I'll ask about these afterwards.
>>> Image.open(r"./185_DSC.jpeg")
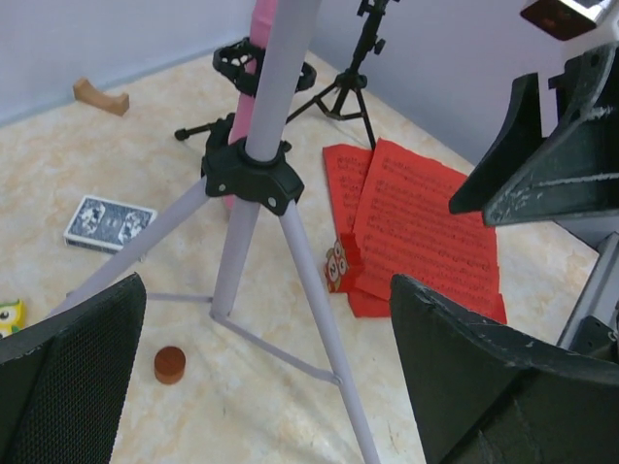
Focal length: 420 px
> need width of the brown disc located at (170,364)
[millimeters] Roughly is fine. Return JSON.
{"result_mm": 28}
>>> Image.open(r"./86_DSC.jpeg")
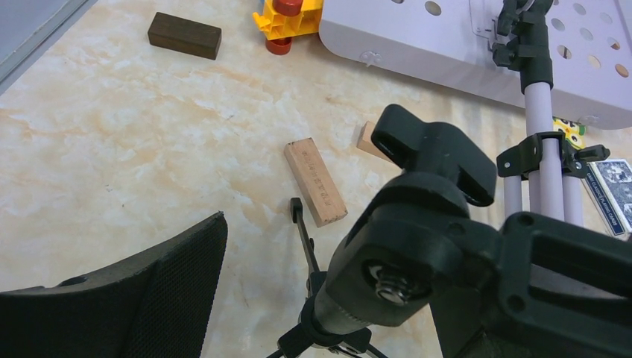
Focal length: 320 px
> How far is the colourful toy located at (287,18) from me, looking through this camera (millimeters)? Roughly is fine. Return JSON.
{"result_mm": 304}
